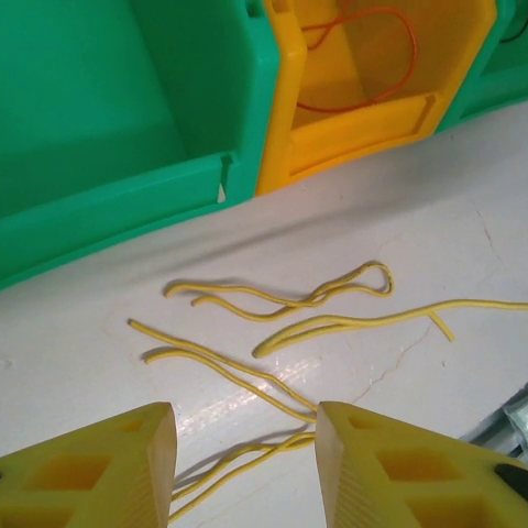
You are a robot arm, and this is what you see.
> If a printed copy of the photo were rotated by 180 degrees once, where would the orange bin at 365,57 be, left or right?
Left
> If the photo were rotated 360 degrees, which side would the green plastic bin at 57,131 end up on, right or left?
Left
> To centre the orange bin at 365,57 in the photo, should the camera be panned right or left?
Right
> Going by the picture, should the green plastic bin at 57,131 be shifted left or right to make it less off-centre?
Right
